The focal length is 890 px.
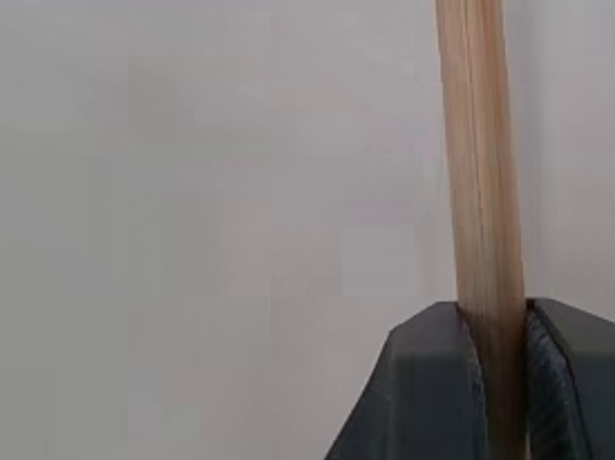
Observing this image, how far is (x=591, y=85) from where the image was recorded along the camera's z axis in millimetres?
210

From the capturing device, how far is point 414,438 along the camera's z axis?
2.65 inches

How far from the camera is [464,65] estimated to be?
0.329ft

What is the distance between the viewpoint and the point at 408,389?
0.238 feet

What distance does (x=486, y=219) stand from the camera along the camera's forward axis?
9.5cm

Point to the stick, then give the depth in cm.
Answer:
(468, 61), 10.0 cm

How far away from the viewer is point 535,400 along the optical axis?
82mm

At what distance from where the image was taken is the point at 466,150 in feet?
0.33
